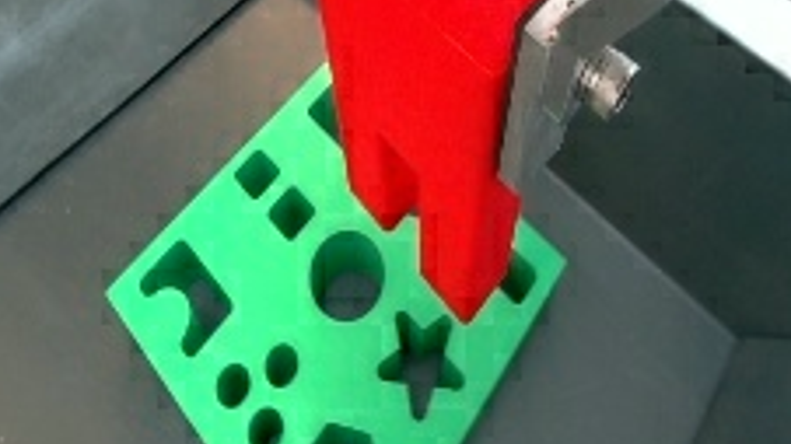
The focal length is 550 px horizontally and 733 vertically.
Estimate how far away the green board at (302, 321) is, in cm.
35.5
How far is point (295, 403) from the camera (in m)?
0.344
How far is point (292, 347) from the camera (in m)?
0.362
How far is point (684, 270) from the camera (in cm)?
42.7
